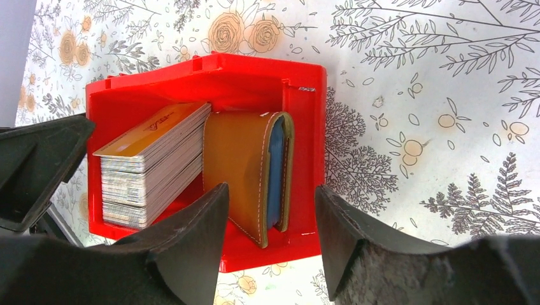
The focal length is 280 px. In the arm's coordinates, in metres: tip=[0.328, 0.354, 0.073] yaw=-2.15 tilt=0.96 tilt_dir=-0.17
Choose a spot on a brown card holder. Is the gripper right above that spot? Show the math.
Brown card holder: pixel (248, 171)
Spot straight below the gripper: (278, 187)
Error right in the image ≈ -0.020 m
Error up in the image ≈ 0.008 m
Image right, in the arm's axes = (cos(yaw), sin(yaw)) = (cos(-2.15), sin(-2.15)) = (-0.547, -0.837)
Image up, in the arm's axes = (-sin(yaw), cos(yaw)) = (0.837, -0.547)
Move = error right · image right + error up · image up = -0.020 · (-0.547, -0.837) + 0.008 · (0.837, -0.547) = (0.018, 0.012) m
Goal = tip + move = (0.328, 0.354) + (0.018, 0.012) = (0.346, 0.366) m
Distance to move = √(0.018² + 0.012²) = 0.022 m
Lined up (within 0.02 m)? 0.022 ≥ 0.02, so no
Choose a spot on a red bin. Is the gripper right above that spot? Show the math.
Red bin: pixel (210, 70)
Spot straight below the gripper: (278, 187)
Error right in the image ≈ -0.028 m
Error up in the image ≈ 0.065 m
Image right, in the arm's axes = (cos(yaw), sin(yaw)) = (cos(-2.15), sin(-2.15)) = (-0.547, -0.837)
Image up, in the arm's axes = (-sin(yaw), cos(yaw)) = (0.837, -0.547)
Move = error right · image right + error up · image up = -0.028 · (-0.547, -0.837) + 0.065 · (0.837, -0.547) = (0.070, -0.012) m
Goal = tip + move = (0.328, 0.354) + (0.070, -0.012) = (0.398, 0.342) m
Distance to move = √(0.070² + (-0.012)²) = 0.071 m
Lined up (within 0.02 m)? 0.071 ≥ 0.02, so no
